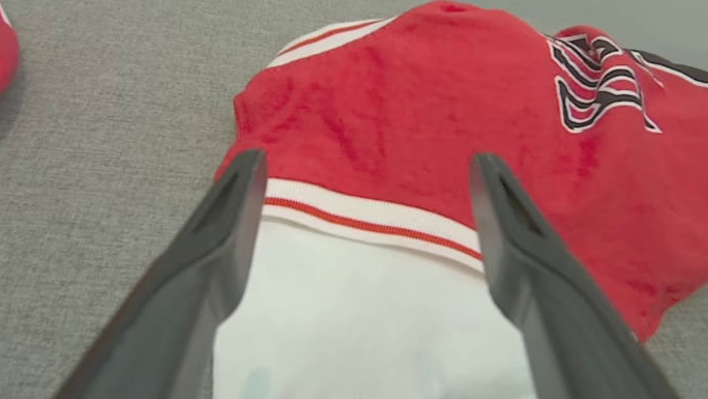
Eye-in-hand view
I'd like the distance from the camera to the white sleeve @ <353, 364>. In millimetres, please. A rough figure will do. Write numbers in words. -> One hundred sixty-five millimetres
If I'm looking through this camera, how far away is the point at <344, 101>, in millimetres? A rough figure will do. Write numbers in words. -> Two hundred one millimetres
Of the two, the point at <312, 383> and the point at <428, 178>, which is closest to the camera? -> The point at <312, 383>
Along the optical axis, what's the offset from the point at <265, 377> to the point at <114, 177>, in millimetres? A rough figure will do. Write numbers in words. -> Thirty-five millimetres
